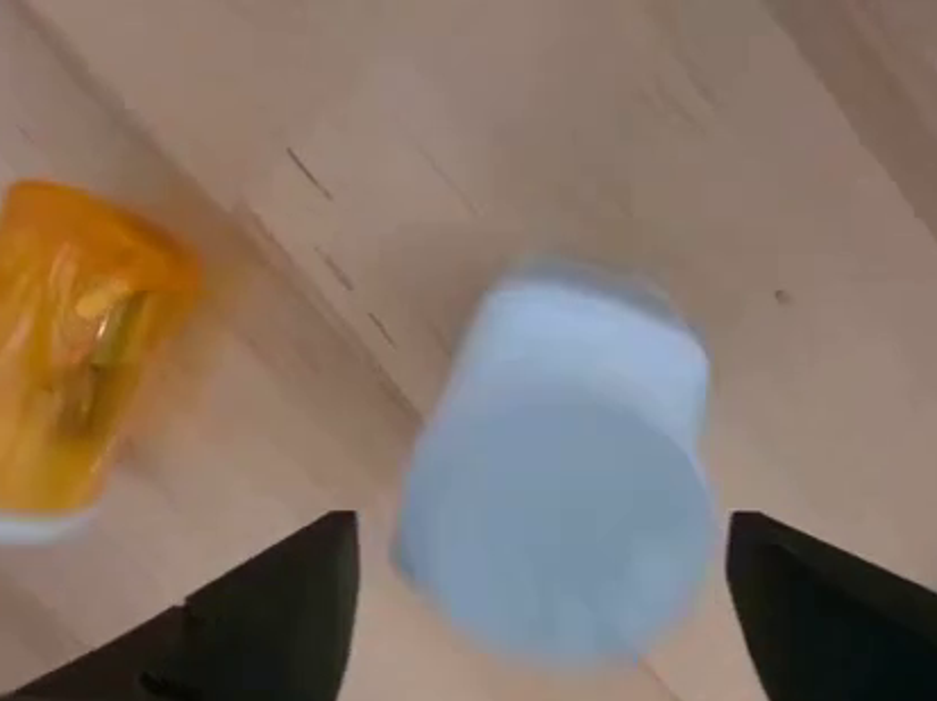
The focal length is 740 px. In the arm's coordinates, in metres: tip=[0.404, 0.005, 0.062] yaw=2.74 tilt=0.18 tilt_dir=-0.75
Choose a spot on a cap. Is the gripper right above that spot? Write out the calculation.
Cap: at (552, 511)
Where the gripper would land: (553, 539)
Gap right in the picture ≈ 0.000 m
Gap up in the picture ≈ 0.010 m
Picture right, in the arm's axes = (cos(yaw), sin(yaw)) = (cos(2.74), sin(2.74)) = (-0.920, 0.391)
Picture up, in the arm's axes = (-sin(yaw), cos(yaw)) = (-0.391, -0.920)
Move = gap right · picture right + gap up · picture up = 0.000 · (-0.920, 0.391) + 0.010 · (-0.391, -0.920) = (-0.004, -0.009) m
Goal = tip + move = (0.404, 0.005) + (-0.004, -0.009) = (0.400, -0.004) m
Distance to move = √((-0.004)² + (-0.009)²) = 0.010 m
Lined up (within 0.02 m)? 0.010 < 0.02, so yes
